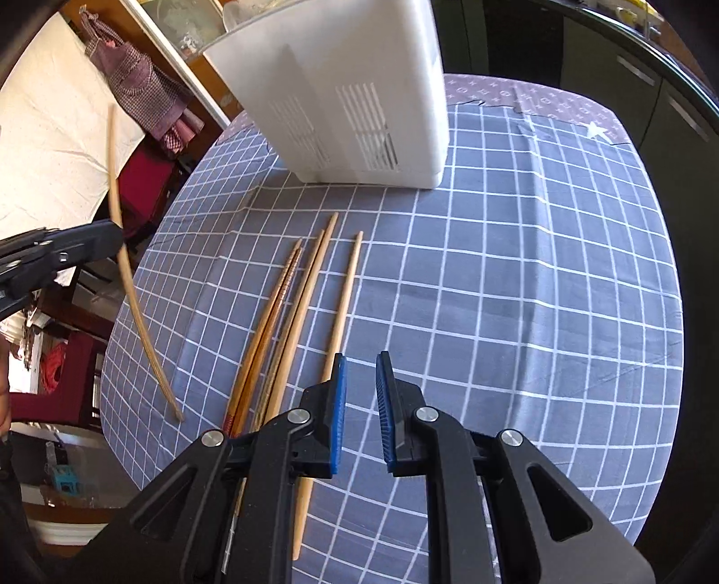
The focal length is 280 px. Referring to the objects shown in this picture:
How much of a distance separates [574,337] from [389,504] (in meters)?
0.146

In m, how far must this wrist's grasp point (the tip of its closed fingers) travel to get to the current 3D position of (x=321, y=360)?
0.048

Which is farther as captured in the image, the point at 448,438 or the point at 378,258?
the point at 378,258

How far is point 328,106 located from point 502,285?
0.506ft

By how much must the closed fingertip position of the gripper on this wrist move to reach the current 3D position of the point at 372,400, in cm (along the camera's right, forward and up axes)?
(0.8, 2.3, -2.4)

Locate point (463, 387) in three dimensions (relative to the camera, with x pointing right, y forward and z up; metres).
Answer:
(0.059, 0.140, -0.051)

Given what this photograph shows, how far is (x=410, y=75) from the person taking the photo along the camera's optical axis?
10.6 cm

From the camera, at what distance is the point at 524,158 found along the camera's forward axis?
18.0 centimetres

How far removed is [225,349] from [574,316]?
246 mm

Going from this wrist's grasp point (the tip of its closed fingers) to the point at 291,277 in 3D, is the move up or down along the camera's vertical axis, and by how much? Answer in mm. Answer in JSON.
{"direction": "up", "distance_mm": 50}

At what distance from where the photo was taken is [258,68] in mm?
117

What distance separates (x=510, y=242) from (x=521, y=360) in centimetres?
7.7

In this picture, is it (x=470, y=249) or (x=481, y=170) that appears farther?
(x=481, y=170)

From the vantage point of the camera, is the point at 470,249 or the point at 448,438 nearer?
the point at 448,438

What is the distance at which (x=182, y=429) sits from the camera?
183mm

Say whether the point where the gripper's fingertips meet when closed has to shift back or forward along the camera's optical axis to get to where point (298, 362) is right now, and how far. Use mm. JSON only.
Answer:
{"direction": "forward", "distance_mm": 46}

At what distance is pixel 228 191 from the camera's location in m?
0.279

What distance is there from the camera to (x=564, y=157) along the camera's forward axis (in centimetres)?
16.9

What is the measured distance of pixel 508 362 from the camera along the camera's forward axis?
136 mm

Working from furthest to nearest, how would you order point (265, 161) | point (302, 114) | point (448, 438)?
point (265, 161), point (302, 114), point (448, 438)

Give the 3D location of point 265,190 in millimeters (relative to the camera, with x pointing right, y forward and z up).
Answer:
(-92, 254, 107)

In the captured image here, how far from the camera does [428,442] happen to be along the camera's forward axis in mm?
69

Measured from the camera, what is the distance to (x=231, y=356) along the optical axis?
19.3 cm

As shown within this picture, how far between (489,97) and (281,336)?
317 millimetres

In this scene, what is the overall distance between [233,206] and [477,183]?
0.235 m

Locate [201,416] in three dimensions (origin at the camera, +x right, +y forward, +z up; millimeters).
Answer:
(-125, 182, -96)

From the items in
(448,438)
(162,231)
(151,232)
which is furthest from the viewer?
(151,232)
